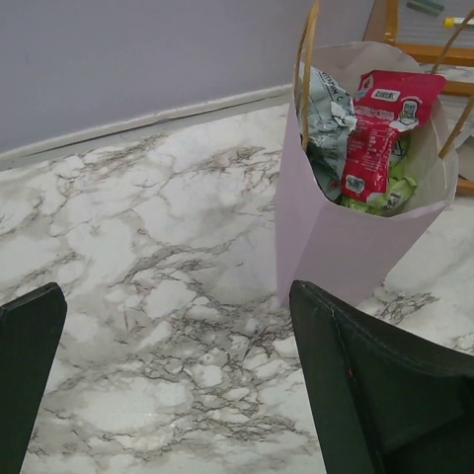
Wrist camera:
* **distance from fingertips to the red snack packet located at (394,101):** 25 cm.
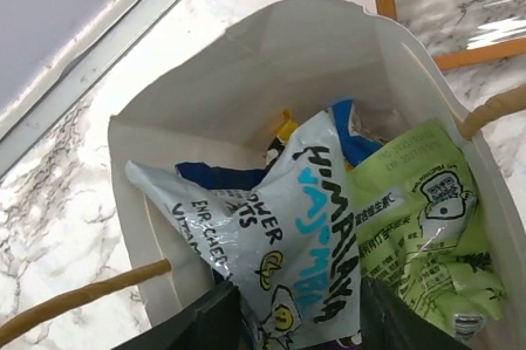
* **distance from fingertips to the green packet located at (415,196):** 5 cm.
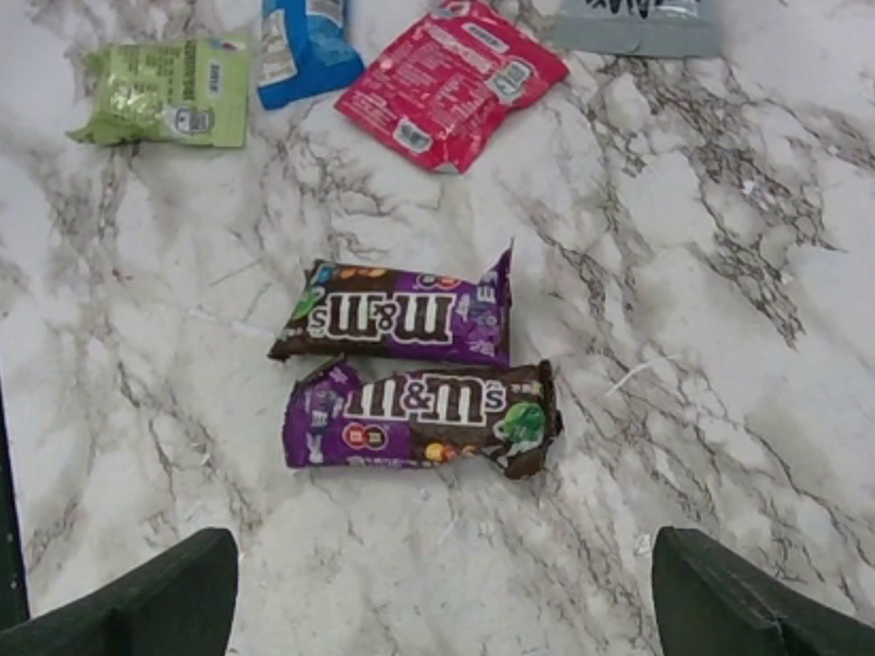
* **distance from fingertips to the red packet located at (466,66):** 38 cm.
